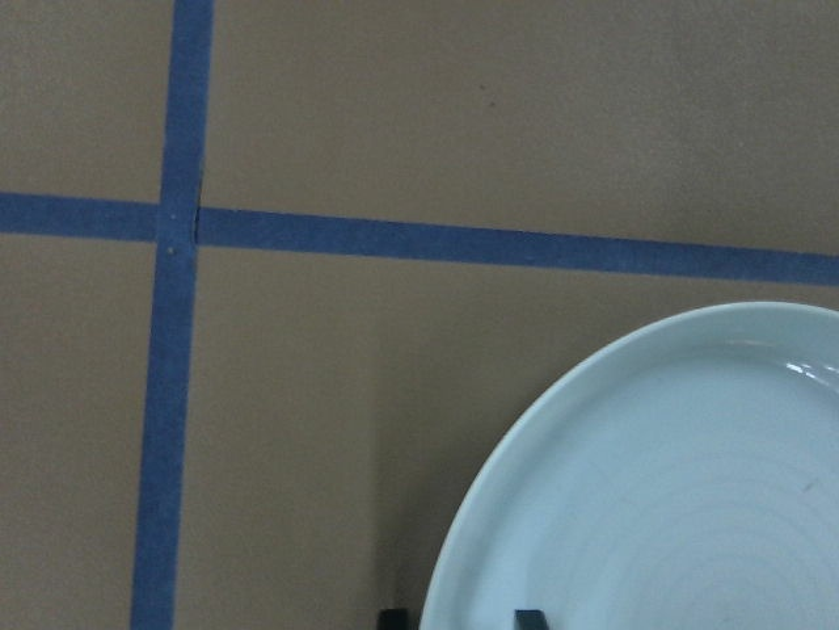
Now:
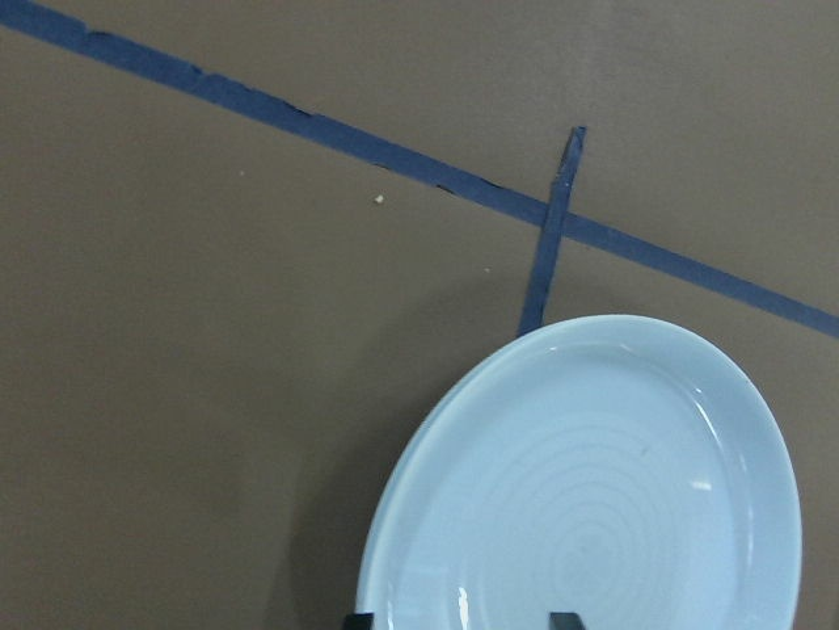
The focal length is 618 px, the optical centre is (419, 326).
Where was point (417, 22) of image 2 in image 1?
out of view
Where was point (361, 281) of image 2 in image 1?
out of view
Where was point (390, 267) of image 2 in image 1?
out of view
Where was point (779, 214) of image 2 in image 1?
out of view
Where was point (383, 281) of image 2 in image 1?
out of view
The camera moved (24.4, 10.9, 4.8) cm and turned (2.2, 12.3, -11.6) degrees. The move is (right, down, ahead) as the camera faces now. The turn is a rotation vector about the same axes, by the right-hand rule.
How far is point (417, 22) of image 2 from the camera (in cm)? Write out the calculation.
Match in image 1: out of view, so can't triangulate
Depth ≈ 20.8 cm
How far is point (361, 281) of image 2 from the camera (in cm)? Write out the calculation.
Match in image 1: out of view, so can't triangulate
Depth ≈ 20.1 cm
